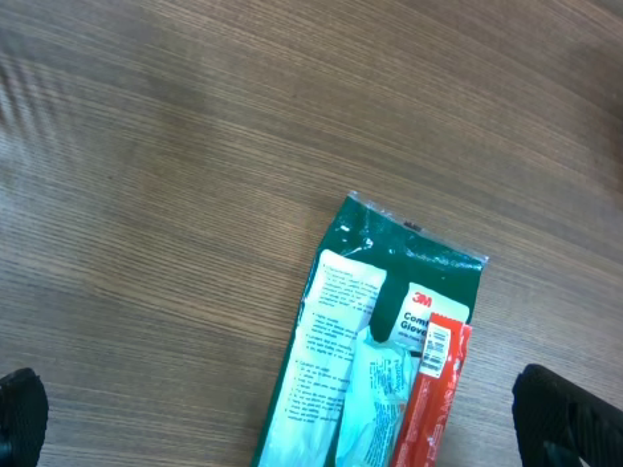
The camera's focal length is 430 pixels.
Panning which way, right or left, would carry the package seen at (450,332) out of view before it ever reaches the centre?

left

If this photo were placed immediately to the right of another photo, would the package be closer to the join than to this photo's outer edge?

no

